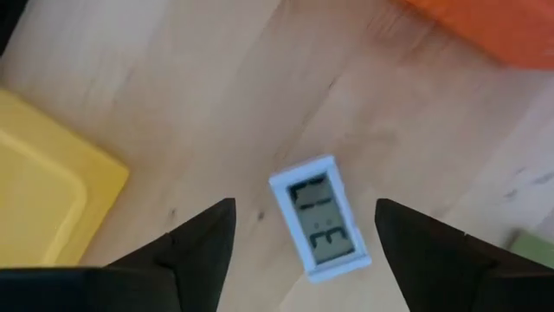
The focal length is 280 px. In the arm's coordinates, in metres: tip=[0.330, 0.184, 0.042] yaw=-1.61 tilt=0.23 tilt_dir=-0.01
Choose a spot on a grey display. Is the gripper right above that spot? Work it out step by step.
Grey display: at (319, 217)
Going straight down, the gripper lands at: (299, 188)
Offset right in the picture ≈ 0.011 m
Offset up in the picture ≈ -0.017 m
Picture right, in the arm's axes = (cos(yaw), sin(yaw)) = (cos(-1.61), sin(-1.61)) = (-0.039, -0.999)
Picture up, in the arm's axes = (-sin(yaw), cos(yaw)) = (0.999, -0.039)
Move = offset right · picture right + offset up · picture up = 0.011 · (-0.039, -0.999) + (-0.017) · (0.999, -0.039) = (-0.017, -0.010) m
Target = tip + move = (0.330, 0.184) + (-0.017, -0.010) = (0.313, 0.174) m
Length of the move = √((-0.017)² + (-0.010)²) = 0.01972 m
Lined up (within 0.02 m)? 0.01972 < 0.02, so yes
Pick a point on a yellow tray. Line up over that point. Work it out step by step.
Yellow tray: at (43, 199)
Going straight down, the gripper lands at: (299, 188)
Offset right in the picture ≈ -0.149 m
Offset up in the picture ≈ -0.010 m
Picture right, in the arm's axes = (cos(yaw), sin(yaw)) = (cos(-1.61), sin(-1.61)) = (-0.039, -0.999)
Picture up, in the arm's axes = (-sin(yaw), cos(yaw)) = (0.999, -0.039)
Move = offset right · picture right + offset up · picture up = -0.149 · (-0.039, -0.999) + (-0.010) · (0.999, -0.039) = (-0.004, 0.149) m
Target = tip + move = (0.330, 0.184) + (-0.004, 0.149) = (0.326, 0.333) m
Length of the move = √((-0.004)² + 0.149²) = 0.149 m
Already lined up (within 0.02 m)? 0.149 ≥ 0.02, so no
